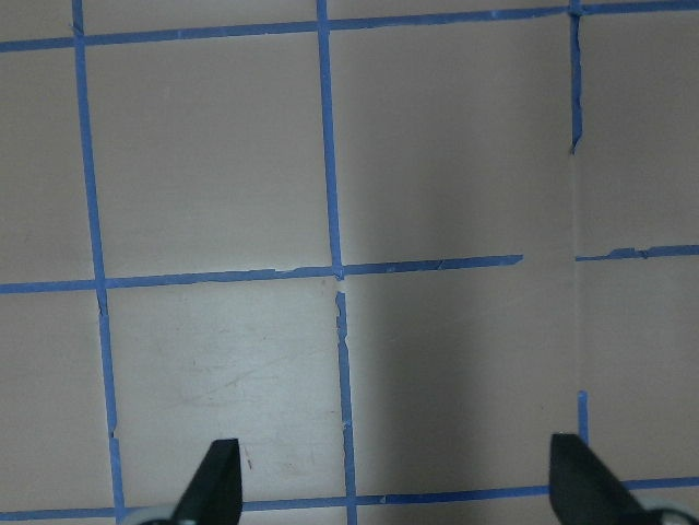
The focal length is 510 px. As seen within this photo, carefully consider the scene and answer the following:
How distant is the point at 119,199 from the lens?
0.507m

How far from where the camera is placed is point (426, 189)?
505mm

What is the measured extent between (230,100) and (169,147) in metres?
0.077

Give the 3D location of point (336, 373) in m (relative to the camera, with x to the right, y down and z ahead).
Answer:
(-0.016, 0.111, 0.518)

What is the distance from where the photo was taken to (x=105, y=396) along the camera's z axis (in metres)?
0.521

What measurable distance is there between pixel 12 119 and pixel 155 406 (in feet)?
1.053

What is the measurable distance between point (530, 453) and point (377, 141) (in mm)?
354

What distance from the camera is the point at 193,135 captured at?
502 mm

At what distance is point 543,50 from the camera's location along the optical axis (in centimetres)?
49.5

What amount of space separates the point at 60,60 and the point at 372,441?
49.3 centimetres

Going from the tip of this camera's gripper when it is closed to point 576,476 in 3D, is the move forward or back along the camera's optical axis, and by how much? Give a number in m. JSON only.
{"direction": "back", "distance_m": 0.033}

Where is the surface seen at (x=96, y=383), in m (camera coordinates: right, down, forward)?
(-0.263, 0.122, 0.520)

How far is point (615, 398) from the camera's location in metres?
0.518

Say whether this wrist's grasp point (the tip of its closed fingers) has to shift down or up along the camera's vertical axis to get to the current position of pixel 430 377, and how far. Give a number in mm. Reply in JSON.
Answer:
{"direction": "down", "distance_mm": 58}

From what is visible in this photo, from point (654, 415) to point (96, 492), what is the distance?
22.98 inches

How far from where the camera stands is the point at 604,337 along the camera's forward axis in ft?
1.685

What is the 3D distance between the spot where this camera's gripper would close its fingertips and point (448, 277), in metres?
0.363

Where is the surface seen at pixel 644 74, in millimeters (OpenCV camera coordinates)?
(287, -186, 496)

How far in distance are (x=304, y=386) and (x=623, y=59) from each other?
1.487ft

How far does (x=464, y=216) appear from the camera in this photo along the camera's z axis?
506mm

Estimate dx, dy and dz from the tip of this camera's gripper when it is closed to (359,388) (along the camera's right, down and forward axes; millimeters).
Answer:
(-5, 70, 358)

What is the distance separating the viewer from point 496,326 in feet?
1.685
